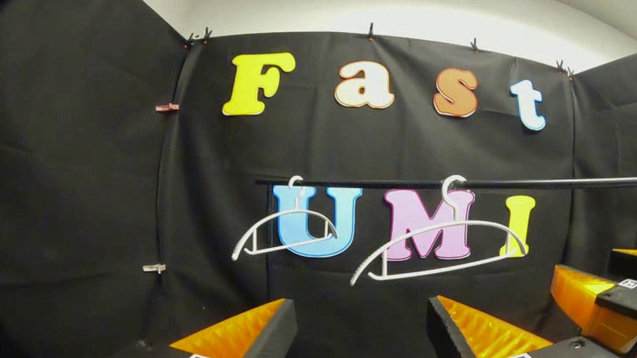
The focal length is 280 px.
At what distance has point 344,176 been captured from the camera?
1.009 m

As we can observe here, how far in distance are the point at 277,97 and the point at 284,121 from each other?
0.120 m

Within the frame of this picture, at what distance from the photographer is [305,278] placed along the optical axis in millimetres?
979

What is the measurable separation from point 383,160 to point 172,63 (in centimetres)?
100.6

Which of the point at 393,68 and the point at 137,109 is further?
the point at 393,68

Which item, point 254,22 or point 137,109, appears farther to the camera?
point 254,22

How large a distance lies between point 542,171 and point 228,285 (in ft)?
4.807

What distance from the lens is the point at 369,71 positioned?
1043mm

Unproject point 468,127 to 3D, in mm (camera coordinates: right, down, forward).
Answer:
(605, -239, 990)

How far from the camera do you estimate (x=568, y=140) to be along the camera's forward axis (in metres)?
0.924

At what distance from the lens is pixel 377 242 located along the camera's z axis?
3.186ft

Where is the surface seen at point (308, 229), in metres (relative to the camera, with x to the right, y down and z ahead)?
(-0.038, 0.208, 0.999)

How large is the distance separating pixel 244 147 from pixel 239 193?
197mm

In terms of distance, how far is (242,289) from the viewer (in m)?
1.013

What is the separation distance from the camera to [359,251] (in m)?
0.973

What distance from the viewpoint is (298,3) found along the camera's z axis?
145.7 centimetres

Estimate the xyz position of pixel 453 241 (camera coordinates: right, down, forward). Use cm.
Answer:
(50.1, 27.3, 92.9)

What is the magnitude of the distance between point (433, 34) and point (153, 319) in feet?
6.476

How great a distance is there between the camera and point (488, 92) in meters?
0.997

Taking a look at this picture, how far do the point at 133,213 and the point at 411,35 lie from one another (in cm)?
143.2
